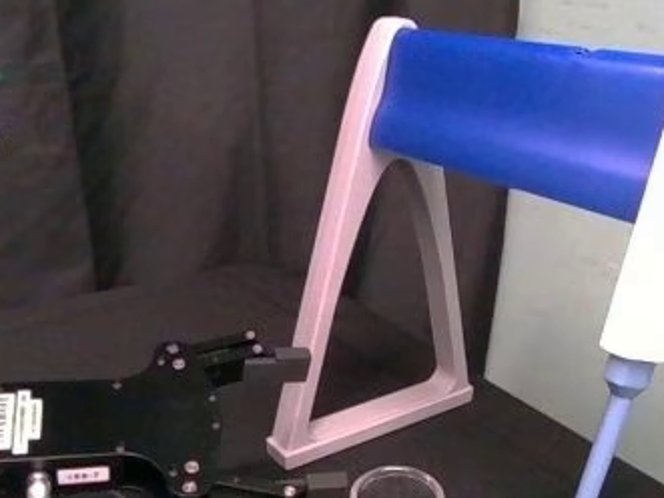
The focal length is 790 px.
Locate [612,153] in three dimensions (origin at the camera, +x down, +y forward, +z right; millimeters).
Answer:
(-41, 345, 122)

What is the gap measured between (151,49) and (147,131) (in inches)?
3.13

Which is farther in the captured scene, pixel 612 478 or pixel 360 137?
pixel 612 478

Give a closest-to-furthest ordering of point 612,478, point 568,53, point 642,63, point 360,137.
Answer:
point 642,63, point 568,53, point 360,137, point 612,478

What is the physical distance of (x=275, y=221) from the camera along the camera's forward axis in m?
0.888

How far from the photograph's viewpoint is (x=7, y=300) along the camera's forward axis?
758 mm

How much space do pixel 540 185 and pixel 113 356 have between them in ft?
1.410

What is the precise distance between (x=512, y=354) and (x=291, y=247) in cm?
36.2

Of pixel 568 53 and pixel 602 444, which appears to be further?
pixel 568 53

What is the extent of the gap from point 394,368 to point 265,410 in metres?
0.124

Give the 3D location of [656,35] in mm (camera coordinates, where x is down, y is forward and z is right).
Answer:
(-209, 781, 318)

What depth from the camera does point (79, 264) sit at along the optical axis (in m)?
0.783

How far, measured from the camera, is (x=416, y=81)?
445 mm

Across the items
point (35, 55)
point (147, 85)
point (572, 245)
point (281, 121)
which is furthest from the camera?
point (572, 245)

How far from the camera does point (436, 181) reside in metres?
0.511

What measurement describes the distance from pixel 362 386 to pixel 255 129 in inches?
13.00

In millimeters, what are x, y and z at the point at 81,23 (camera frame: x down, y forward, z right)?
(-203, 718, -226)

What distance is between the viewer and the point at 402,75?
0.454 metres

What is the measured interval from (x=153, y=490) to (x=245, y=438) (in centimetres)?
20.2

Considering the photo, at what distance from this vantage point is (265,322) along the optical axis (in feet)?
2.409

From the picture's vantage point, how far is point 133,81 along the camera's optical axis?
0.759 meters

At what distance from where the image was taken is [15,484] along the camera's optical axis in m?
0.326

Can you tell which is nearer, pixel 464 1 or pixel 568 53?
pixel 568 53
